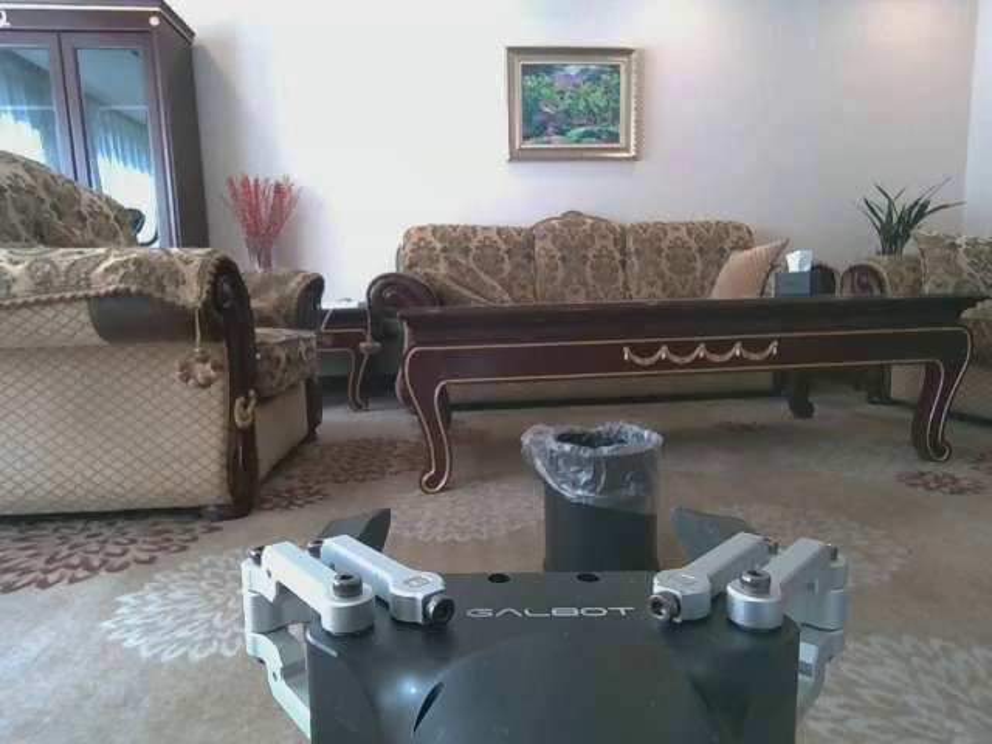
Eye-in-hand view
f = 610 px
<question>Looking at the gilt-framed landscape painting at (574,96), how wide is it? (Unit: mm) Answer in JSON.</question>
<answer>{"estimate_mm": 789}</answer>
